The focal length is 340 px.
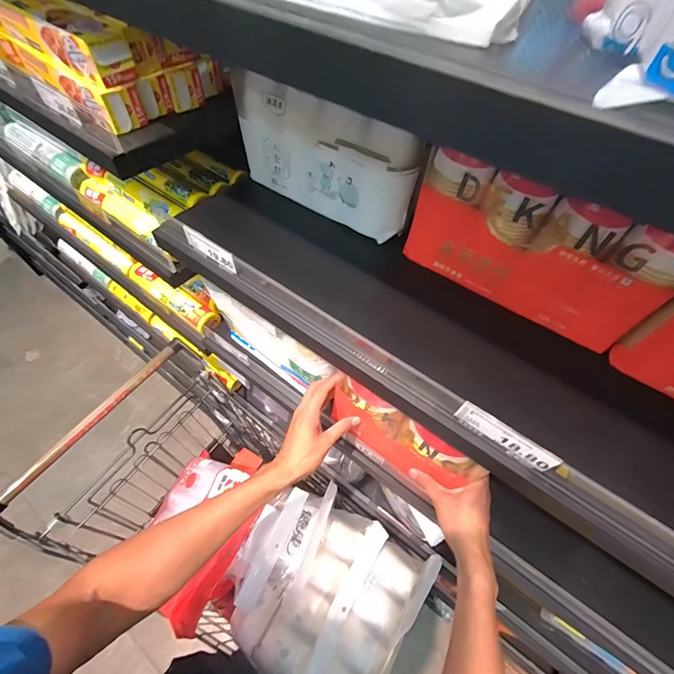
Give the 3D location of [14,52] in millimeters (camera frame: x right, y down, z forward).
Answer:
(-467, -412, 492)

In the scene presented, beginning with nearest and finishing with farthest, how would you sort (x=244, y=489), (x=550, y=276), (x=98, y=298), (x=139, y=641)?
(x=550, y=276)
(x=244, y=489)
(x=139, y=641)
(x=98, y=298)

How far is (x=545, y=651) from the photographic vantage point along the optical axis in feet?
2.631

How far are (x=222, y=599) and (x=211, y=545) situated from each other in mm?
464

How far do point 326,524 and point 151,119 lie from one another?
74.4 cm

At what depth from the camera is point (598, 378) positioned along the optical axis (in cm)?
50.6

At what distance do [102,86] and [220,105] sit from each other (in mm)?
191

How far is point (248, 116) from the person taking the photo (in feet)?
1.624

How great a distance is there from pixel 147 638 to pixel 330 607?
0.298 metres

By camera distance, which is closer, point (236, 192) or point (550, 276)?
point (550, 276)

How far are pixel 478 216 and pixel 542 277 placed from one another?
9.9 centimetres

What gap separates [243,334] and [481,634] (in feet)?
1.813

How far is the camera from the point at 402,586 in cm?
65.5

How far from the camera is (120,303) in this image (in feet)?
3.544

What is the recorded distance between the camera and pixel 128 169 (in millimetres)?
426

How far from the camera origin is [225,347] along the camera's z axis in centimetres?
67.5

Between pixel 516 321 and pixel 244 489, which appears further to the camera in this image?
pixel 516 321

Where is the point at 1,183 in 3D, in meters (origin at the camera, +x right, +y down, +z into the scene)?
(-1.036, -0.473, 1.050)

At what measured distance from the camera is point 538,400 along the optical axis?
1.790ft

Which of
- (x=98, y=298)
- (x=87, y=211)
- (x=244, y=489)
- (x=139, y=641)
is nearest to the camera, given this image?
(x=244, y=489)

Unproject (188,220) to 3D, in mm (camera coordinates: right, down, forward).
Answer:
(-229, -180, 524)

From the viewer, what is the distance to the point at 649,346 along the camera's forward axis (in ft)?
1.195

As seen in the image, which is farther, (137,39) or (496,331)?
(496,331)
